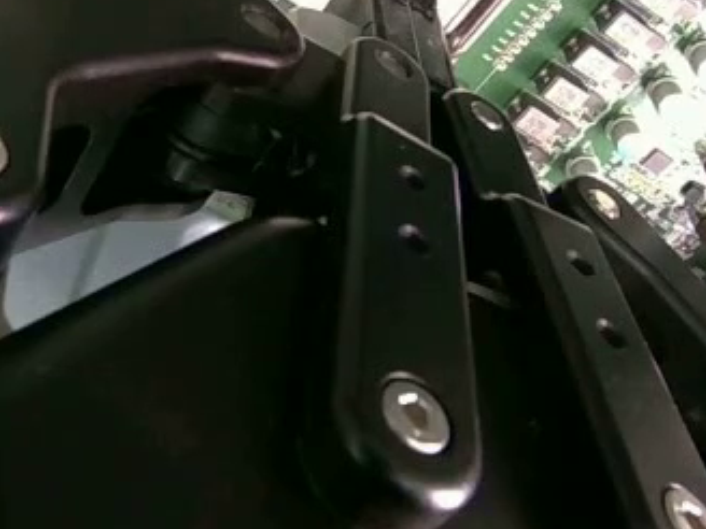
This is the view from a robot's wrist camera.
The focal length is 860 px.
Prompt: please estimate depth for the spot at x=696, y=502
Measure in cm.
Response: 8.0

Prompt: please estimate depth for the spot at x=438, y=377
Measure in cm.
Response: 7.6

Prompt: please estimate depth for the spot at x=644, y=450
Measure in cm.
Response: 8.2

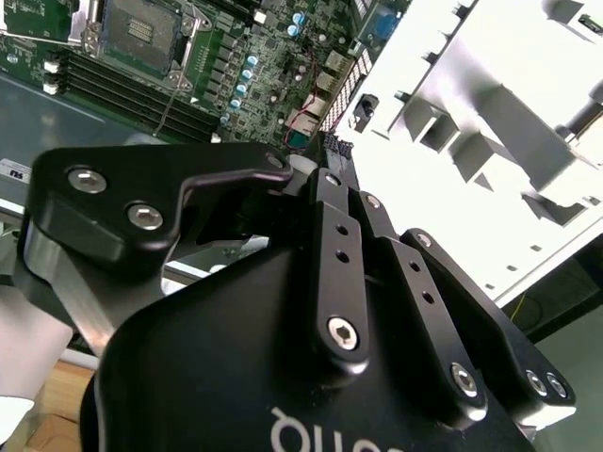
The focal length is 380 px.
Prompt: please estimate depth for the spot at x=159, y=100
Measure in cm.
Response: 34.0

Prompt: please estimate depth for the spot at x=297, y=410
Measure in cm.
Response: 6.1

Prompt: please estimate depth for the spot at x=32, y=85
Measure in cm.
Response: 33.9

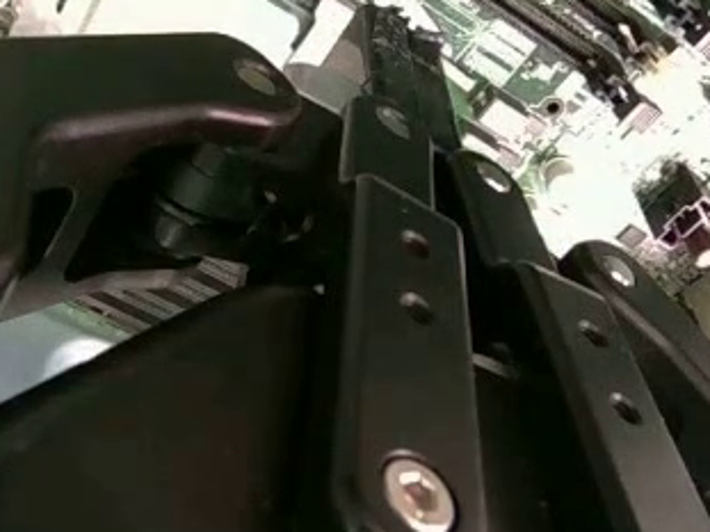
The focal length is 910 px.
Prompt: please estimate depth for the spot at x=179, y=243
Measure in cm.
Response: 11.4

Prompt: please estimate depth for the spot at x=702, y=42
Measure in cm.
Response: 18.1

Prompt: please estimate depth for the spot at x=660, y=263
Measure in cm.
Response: 24.0

